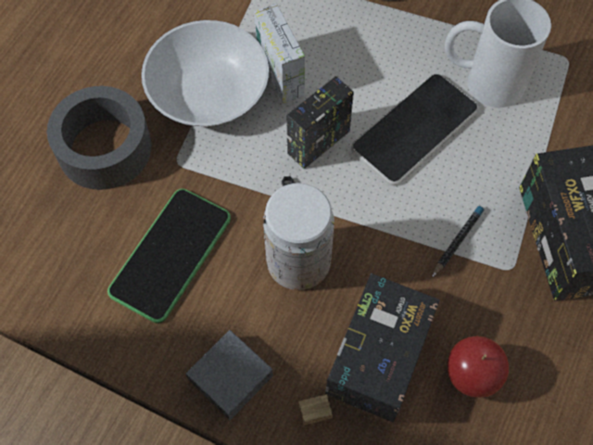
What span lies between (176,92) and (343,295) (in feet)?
1.042

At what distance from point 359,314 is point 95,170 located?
12.80 inches

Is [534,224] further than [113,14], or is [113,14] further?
[113,14]

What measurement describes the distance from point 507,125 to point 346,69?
202 millimetres

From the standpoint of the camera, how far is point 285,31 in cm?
96.0

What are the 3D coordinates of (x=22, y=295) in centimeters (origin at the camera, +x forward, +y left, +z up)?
(91.1, 29.0, -7.7)

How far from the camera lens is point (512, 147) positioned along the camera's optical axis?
38.87 inches

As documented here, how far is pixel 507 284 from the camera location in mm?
916

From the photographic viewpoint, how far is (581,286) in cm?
87.7

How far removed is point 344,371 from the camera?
81.5 centimetres

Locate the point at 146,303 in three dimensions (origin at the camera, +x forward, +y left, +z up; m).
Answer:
(0.898, 0.156, -0.085)

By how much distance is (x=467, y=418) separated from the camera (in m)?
0.855

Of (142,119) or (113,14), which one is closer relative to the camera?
(142,119)

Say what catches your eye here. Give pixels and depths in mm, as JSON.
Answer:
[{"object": "box", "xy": [382, 348], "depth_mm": 825}, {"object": "pen", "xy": [459, 238], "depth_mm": 928}]

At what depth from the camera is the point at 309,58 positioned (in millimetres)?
1041

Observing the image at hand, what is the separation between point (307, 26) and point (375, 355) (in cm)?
44.5

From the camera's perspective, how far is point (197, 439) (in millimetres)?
1654

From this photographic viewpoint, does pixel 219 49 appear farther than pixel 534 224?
Yes
